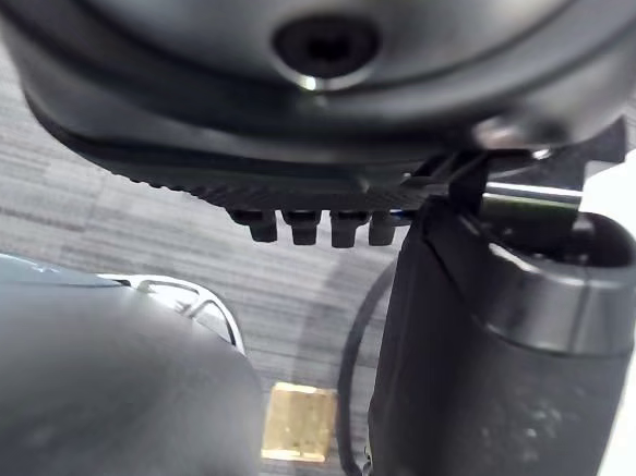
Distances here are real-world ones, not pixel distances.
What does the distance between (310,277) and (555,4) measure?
0.585 m

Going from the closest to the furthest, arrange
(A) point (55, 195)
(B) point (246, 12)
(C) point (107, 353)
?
1. (B) point (246, 12)
2. (C) point (107, 353)
3. (A) point (55, 195)

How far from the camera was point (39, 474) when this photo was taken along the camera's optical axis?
0.063m

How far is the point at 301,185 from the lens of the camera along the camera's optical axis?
66 millimetres

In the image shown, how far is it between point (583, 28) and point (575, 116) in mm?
12

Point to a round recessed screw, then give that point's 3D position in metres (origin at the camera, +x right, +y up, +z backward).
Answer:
(324, 39), at (0.001, 0.024, -0.042)

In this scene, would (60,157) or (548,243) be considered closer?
(548,243)

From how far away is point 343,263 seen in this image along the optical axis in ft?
2.067

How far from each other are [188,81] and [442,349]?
5.3 centimetres

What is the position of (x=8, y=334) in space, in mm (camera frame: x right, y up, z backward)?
(-109, -34, -114)

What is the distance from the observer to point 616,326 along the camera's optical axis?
37mm

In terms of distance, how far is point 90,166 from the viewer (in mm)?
560

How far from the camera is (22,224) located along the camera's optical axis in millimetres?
523

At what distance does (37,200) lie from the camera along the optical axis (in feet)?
1.751

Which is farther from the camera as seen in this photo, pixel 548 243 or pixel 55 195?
pixel 55 195

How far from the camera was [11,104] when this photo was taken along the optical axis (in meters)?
0.550

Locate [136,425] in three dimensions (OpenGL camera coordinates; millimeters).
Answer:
(-58, -60, -101)
